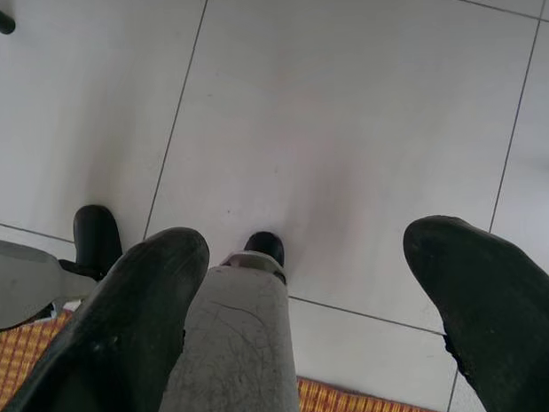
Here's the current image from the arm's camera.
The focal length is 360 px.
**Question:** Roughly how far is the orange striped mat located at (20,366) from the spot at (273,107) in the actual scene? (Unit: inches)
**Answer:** 24.4 in

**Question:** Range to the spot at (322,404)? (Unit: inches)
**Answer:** 23.8 in

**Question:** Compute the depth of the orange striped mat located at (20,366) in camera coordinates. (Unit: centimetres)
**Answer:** 62.4 cm

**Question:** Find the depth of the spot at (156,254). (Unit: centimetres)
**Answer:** 8.0 cm

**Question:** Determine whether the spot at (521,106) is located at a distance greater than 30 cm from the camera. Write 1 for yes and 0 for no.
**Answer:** 1

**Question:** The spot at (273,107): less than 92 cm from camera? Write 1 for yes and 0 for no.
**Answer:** 1

